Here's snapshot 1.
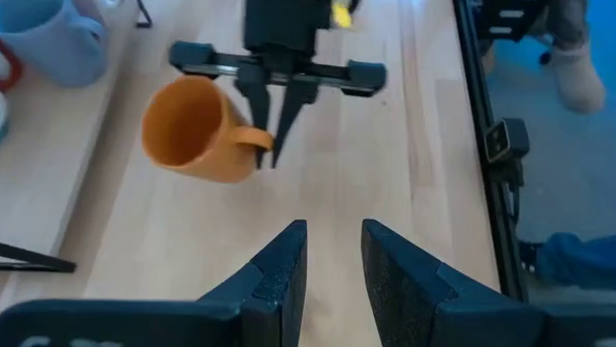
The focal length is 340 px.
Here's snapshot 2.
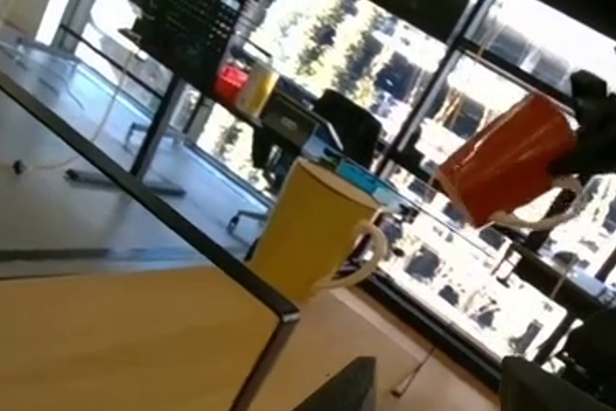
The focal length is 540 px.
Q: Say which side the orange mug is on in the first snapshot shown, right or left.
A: left
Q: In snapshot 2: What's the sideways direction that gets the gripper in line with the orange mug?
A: right
